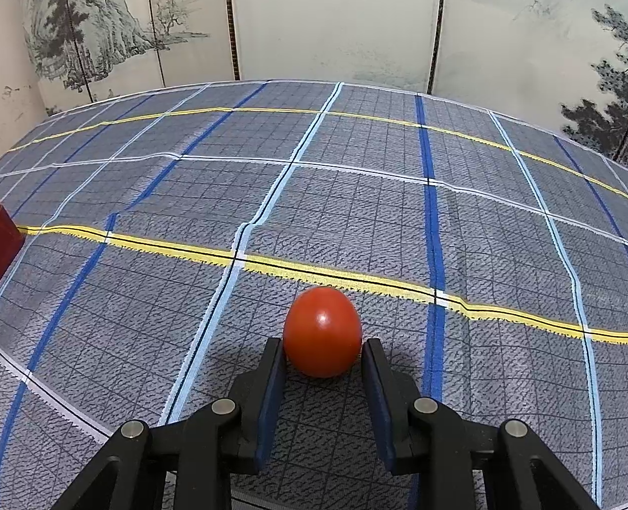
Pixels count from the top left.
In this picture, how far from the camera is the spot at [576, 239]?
17.2cm.
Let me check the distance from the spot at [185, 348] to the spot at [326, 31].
72.6cm.
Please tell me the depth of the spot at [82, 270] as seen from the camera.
16.0cm.
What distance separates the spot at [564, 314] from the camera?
13.1cm.
